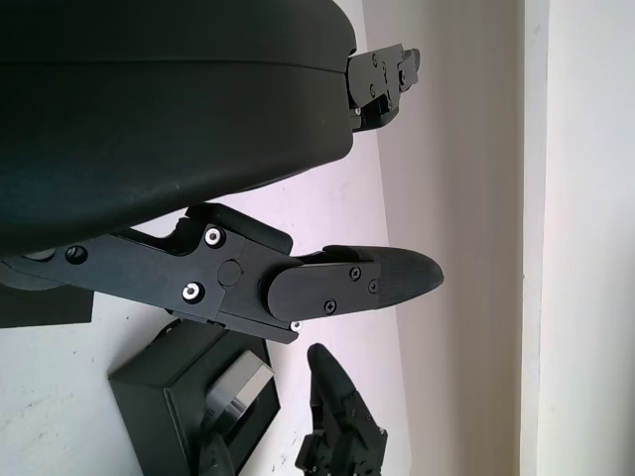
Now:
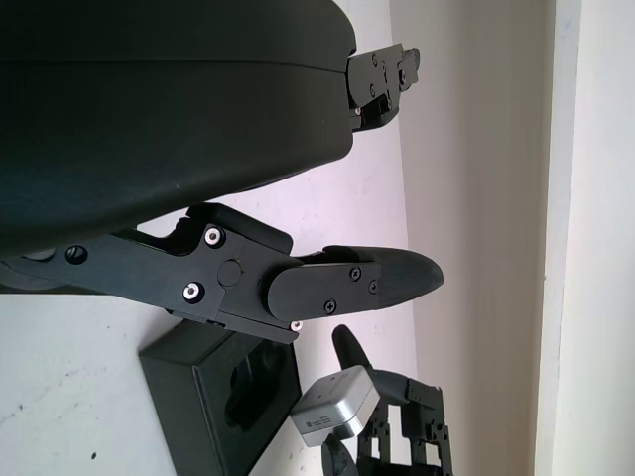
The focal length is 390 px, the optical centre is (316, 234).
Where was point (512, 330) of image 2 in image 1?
[494, 329]
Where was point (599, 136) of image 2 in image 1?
[571, 137]
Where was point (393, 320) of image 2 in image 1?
[376, 324]
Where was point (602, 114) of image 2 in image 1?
[573, 116]
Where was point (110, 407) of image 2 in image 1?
[79, 434]
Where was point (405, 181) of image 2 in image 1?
[384, 185]
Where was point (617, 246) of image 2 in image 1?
[592, 244]
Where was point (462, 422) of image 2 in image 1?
[448, 422]
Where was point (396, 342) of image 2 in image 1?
[380, 346]
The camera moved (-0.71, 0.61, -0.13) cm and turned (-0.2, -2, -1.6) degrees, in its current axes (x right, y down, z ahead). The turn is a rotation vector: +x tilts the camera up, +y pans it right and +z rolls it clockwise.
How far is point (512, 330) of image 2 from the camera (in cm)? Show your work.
Same point in image 1: (494, 329)
Lens distortion: small
Corrected for the turn = (494, 329) rotated by (0.2, 2, 1.6) degrees = (508, 334)
Parallax in x = 508 - 512 = -4 px, too small to triangulate
Estimated depth ≈ 54.5 cm
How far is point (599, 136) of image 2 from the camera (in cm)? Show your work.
Same point in image 1: (571, 137)
Lens distortion: small
Corrected for the turn = (571, 137) rotated by (0.2, 2, 1.6) degrees = (594, 141)
Parallax in x = 594 - 599 = -5 px, too small to triangulate
Estimated depth ≈ 44.6 cm
